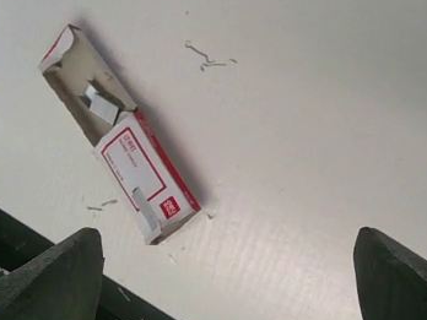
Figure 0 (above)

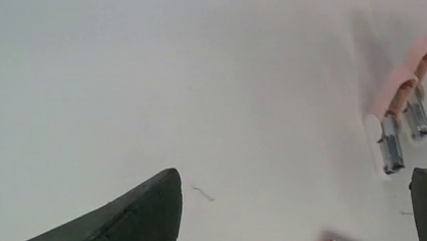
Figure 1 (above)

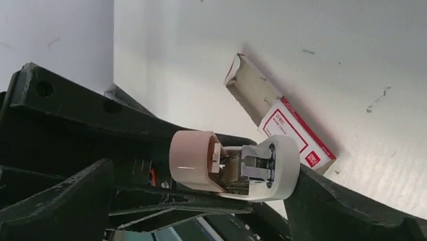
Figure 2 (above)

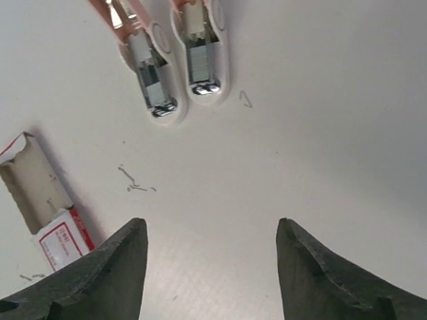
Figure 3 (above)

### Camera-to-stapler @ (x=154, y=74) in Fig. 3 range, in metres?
0.263

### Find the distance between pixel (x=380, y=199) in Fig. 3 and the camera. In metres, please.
0.222

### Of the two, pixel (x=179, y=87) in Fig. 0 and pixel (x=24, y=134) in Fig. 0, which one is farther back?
pixel (x=24, y=134) in Fig. 0

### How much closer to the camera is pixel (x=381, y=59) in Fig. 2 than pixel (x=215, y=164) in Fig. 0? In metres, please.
0.086

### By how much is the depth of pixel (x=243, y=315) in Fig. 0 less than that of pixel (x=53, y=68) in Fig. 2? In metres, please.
0.397

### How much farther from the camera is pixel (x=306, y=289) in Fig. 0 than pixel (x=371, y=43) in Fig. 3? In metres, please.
0.040

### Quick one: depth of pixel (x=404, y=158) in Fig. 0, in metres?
0.242

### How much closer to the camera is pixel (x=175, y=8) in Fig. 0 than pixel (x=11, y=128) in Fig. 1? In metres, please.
0.051

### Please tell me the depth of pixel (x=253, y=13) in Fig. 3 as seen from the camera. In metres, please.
0.258

